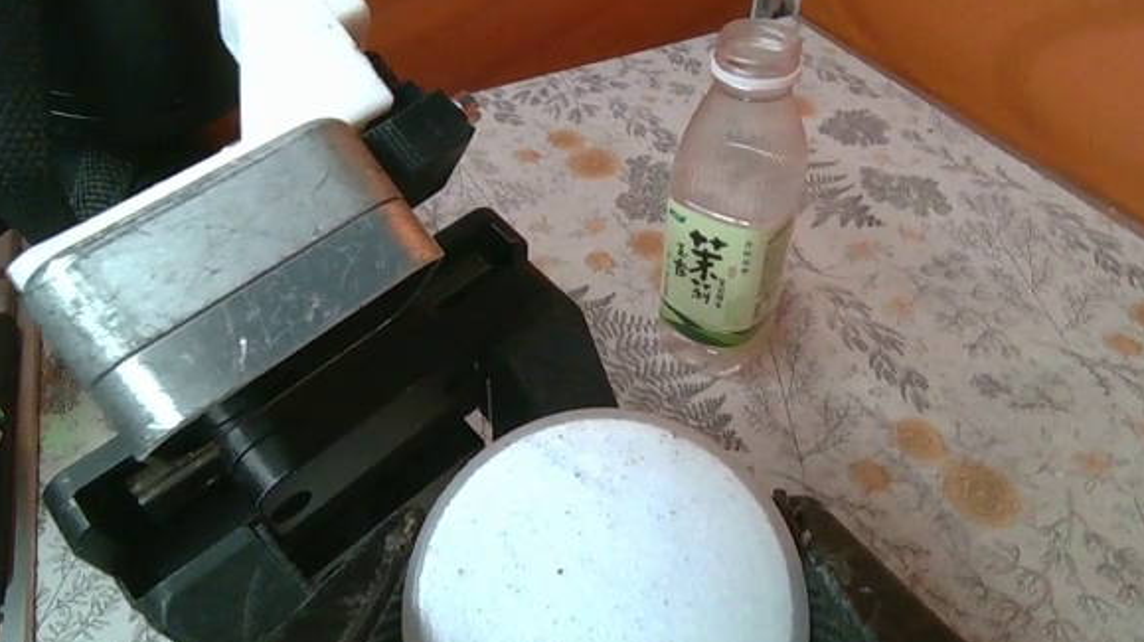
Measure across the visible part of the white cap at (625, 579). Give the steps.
True span ≈ 3.9 cm
Opposite edges: (406, 579), (803, 579)
Span in pixels = 803 - 406 = 397 px
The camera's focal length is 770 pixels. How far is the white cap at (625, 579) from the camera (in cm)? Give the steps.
Distance from the camera = focal length · true span / span in pixels = 770 · 3.9 / 397 = 7.6 cm
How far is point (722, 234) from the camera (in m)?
0.375
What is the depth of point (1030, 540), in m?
0.376
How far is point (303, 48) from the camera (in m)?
0.105
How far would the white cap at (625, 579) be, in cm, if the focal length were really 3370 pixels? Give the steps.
Distance from the camera = focal length · true span / span in pixels = 3370 · 3.9 / 397 = 33.1 cm
